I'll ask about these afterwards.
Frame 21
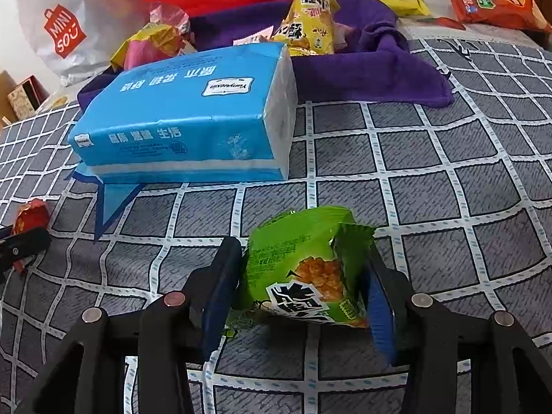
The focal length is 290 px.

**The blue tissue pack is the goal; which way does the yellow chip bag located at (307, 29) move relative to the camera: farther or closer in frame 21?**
closer

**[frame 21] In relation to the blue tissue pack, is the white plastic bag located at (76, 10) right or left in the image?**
left

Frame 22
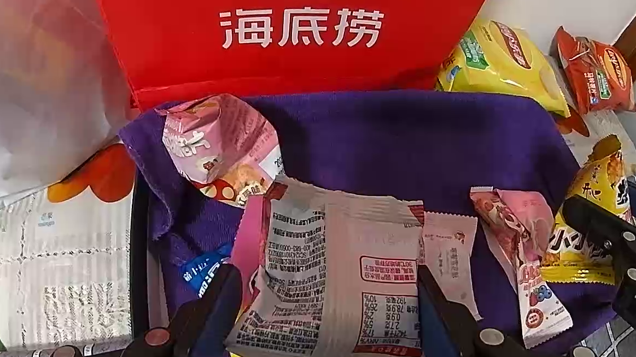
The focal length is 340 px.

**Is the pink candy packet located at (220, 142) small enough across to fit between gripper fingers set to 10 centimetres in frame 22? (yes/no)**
yes

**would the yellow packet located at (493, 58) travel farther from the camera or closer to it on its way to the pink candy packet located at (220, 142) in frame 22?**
closer

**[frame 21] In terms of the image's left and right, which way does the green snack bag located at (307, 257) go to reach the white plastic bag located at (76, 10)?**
left

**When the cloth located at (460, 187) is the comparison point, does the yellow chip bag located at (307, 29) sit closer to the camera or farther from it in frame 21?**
farther

